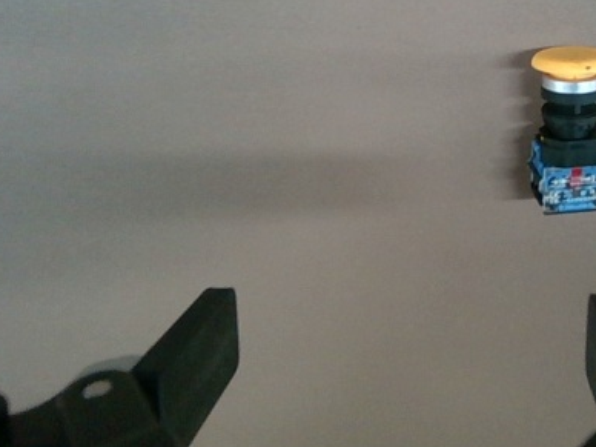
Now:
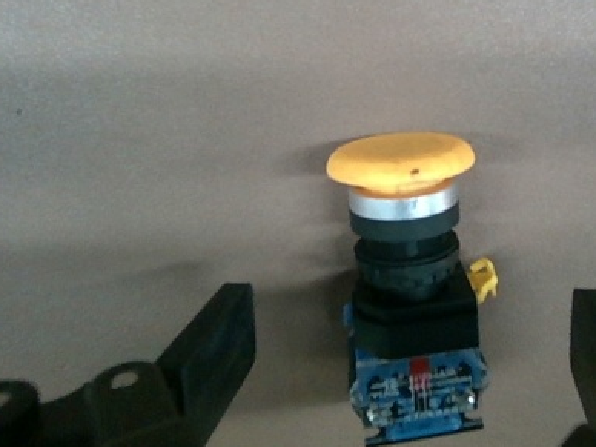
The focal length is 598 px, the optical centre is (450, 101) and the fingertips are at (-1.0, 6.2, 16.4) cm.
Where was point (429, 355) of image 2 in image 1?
[582, 167]
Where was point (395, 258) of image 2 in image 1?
[568, 114]
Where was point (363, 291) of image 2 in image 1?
[545, 132]
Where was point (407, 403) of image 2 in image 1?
[568, 192]
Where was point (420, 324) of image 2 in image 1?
[578, 150]
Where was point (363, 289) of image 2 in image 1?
[545, 131]
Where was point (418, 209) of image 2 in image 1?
[582, 89]
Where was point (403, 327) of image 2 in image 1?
[569, 151]
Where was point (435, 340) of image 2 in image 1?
[585, 159]
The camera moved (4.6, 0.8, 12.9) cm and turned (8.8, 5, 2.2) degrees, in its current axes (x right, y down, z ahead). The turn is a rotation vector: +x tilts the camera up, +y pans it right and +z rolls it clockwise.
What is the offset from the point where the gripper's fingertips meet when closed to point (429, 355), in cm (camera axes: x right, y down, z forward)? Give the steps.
Same point in image 1: (582, 167)
Lens distortion: small
With the camera's turn undone = (582, 167) rotated by (-8.8, -5, -2.2) degrees = (535, 256)
Parallax in x = 535 - 429 = 106 px
Pixels from centre = 535 - 450 = 85 px
Depth = (focal length * move right - pixels from centre * move ahead) / parallax = (598 * 4.6 - 85 * 12.9) / 106 = (2750.8 - 1096.5) / 106 = 1654.3 / 106 = 15.6 cm
Right of the camera = (x - centre x) * depth / focal length = (429 - 450) * 15.6 / 598 = -0.5 cm
Down from the camera = (y - centre y) * depth / focal length = (355 - 101) * 15.6 / 598 = 6.6 cm
From the fingertips = (right, down, depth) - fingertips = (-0.5, 6.6, 15.6) - (-1.0, 6.2, 16.4) = (0.5, 0.4, -0.8) cm
Would closing now pinch that exact spot? yes
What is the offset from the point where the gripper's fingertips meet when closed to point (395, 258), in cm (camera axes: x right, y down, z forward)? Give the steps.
Same point in image 1: (568, 114)
Lens distortion: small
With the camera's turn undone = (568, 114) rotated by (-8.8, -5, -2.2) degrees = (518, 203)
Parallax in x = 518 - 395 = 123 px
Pixels from centre = 518 - 450 = 68 px
Depth = (focal length * move right - pixels from centre * move ahead) / parallax = (598 * 4.6 - 68 * 12.9) / 123 = (2750.8 - 877.2) / 123 = 1873.6 / 123 = 15.2 cm
Right of the camera = (x - centre x) * depth / focal length = (395 - 450) * 15.2 / 598 = -1.4 cm
Down from the camera = (y - centre y) * depth / focal length = (258 - 101) * 15.2 / 598 = 4.0 cm
From the fingertips = (right, down, depth) - fingertips = (-1.4, 4.0, 15.2) - (-1.0, 6.2, 16.4) = (-0.4, -2.2, -1.2) cm
Would closing now pinch that exact spot? no
